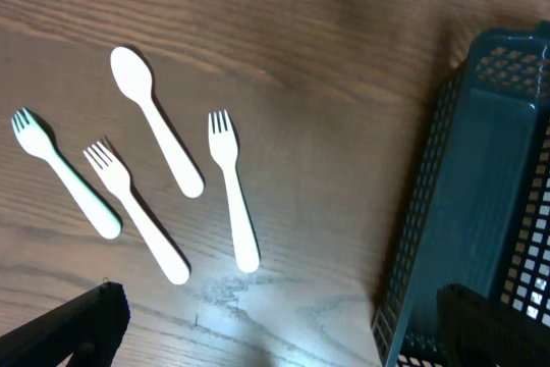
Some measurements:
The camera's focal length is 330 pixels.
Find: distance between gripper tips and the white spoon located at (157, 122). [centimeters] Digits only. 27.4
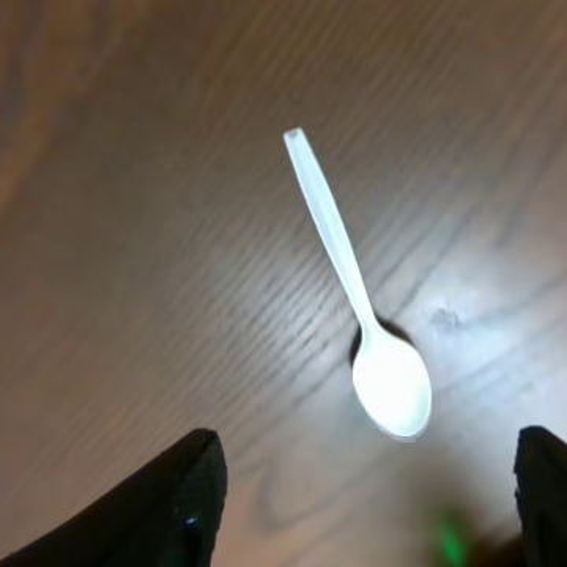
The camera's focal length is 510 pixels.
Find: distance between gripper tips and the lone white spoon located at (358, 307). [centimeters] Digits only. 15.8
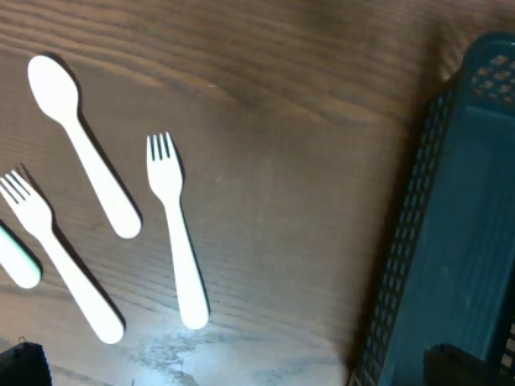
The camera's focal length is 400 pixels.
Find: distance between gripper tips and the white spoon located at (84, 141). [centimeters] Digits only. 27.6
